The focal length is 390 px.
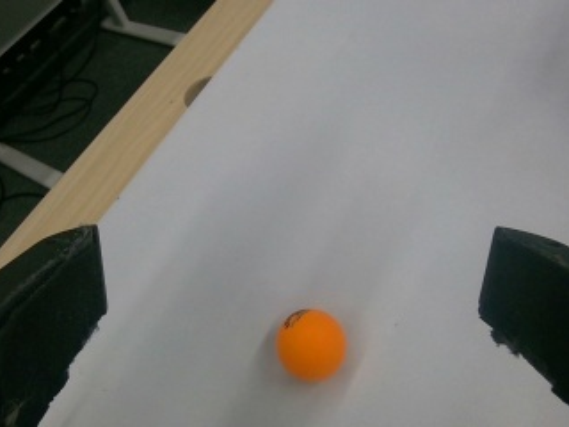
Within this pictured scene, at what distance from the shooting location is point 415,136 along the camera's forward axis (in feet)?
1.027

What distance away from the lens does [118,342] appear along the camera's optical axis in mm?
268

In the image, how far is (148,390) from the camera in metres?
0.249

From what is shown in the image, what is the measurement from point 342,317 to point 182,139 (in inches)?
8.34

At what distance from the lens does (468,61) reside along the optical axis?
0.341 meters

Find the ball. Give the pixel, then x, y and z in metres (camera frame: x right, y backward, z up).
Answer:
(310, 346), at (0.014, -0.212, -0.073)

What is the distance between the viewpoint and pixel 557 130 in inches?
11.65

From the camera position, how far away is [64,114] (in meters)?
1.455

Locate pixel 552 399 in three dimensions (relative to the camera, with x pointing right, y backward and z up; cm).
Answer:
(14.4, -21.8, -10.1)

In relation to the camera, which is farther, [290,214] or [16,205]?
[16,205]

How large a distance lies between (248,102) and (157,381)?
24.7 centimetres

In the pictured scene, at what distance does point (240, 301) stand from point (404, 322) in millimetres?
108

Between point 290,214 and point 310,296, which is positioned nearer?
point 310,296

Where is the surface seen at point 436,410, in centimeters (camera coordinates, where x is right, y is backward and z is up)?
(8.5, -22.2, -11.1)

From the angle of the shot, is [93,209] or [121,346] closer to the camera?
[121,346]

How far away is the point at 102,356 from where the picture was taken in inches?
10.41

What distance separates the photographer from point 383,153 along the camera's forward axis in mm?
310

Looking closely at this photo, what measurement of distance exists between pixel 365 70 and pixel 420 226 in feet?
0.530
